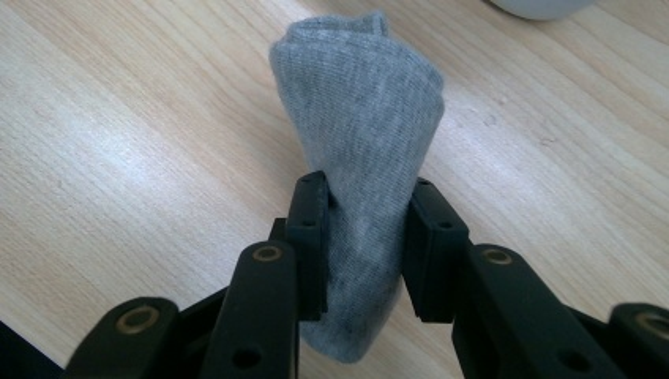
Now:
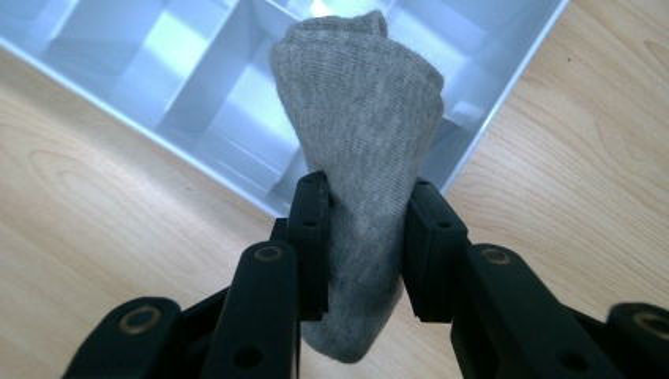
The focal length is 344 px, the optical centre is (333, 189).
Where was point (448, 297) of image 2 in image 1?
on the gripper
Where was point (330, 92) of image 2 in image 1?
moved
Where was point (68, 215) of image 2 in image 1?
out of view
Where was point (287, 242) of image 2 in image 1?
on the gripper
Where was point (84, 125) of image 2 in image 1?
out of view
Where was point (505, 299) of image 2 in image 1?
on the gripper
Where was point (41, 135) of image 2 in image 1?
out of view
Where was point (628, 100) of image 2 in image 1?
out of view
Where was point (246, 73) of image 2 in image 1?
out of view
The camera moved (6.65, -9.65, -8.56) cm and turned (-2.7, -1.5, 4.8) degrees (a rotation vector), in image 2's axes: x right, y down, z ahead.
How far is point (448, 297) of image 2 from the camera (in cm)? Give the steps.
Same point in image 1: it moves with the camera, so can't triangulate
Depth ~ 7.8 cm
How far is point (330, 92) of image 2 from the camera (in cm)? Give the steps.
Same point in image 1: it moved, so can't triangulate
Depth ~ 8.0 cm
